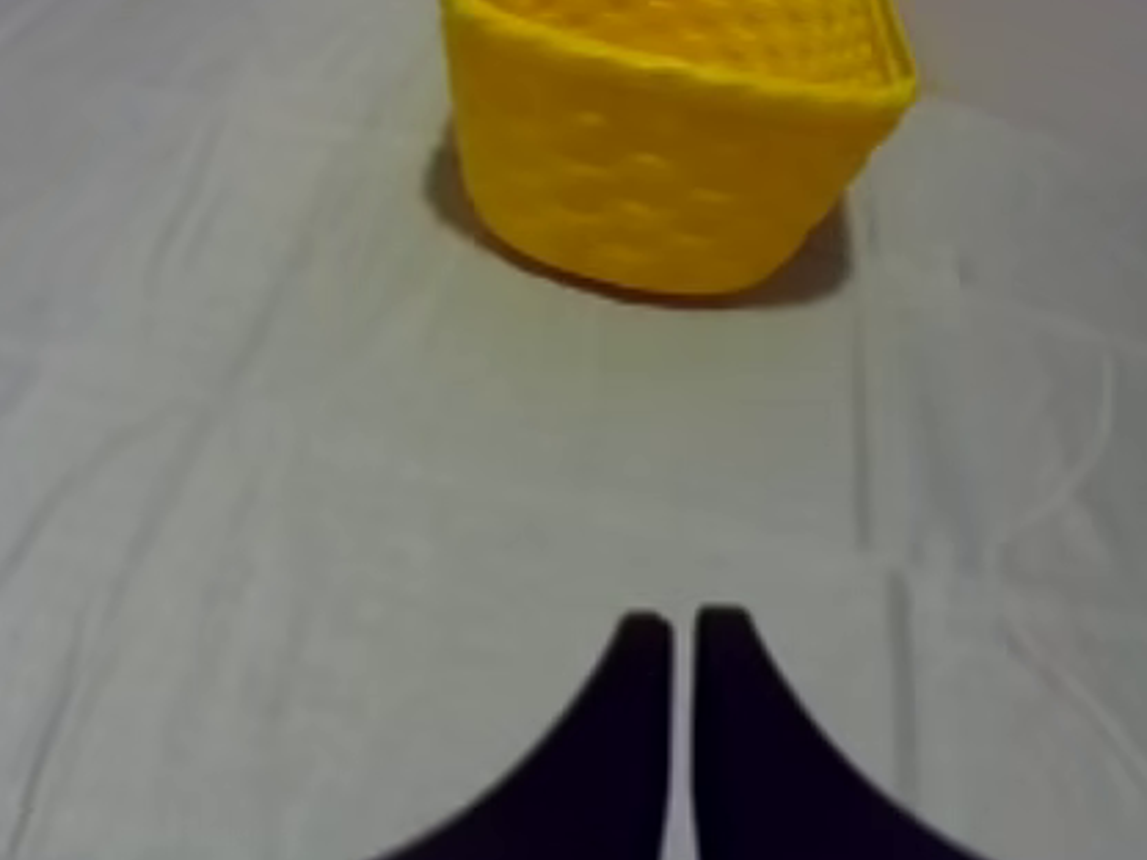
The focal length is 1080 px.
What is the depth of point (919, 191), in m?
0.522
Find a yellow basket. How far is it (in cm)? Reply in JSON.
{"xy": [627, 86], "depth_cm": 33.1}
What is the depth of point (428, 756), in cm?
26.3
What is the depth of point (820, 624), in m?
0.325
